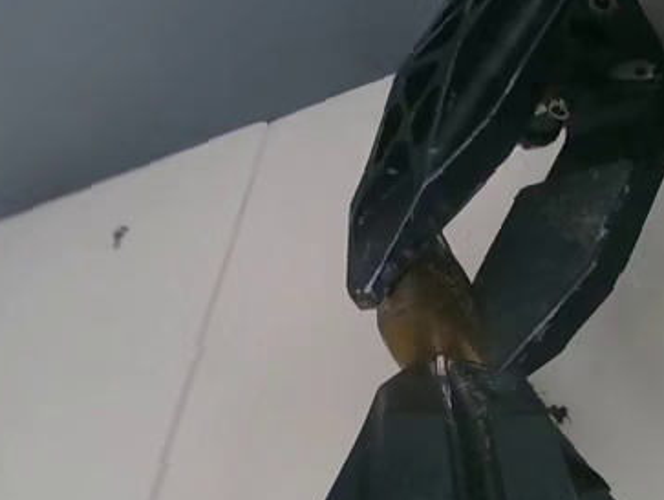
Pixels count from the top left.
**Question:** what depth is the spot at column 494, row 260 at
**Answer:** 0.125m

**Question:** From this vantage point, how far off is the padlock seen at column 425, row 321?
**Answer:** 0.103m

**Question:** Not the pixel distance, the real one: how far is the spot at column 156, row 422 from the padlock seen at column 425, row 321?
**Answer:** 0.297m

